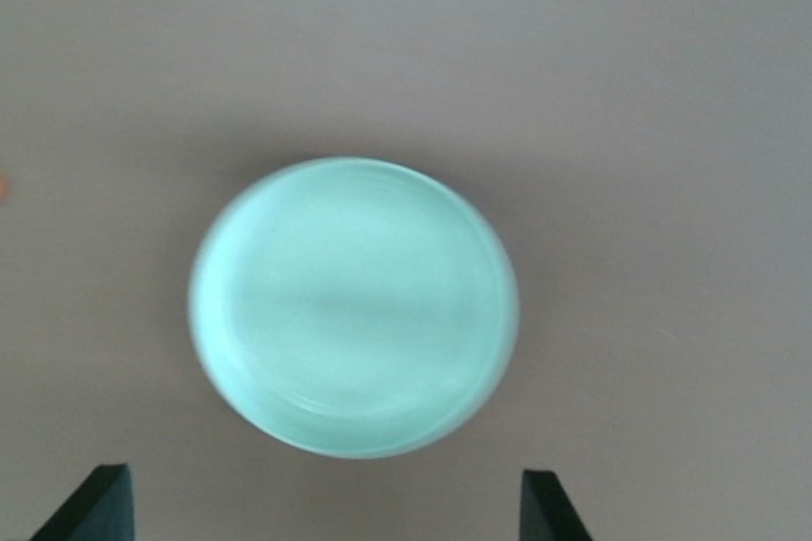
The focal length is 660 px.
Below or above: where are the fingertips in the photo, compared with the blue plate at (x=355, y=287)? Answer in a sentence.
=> The fingertips appear below the blue plate at (x=355, y=287) in the photo.
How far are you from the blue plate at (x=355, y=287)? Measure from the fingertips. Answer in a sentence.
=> I estimate 267 millimetres.
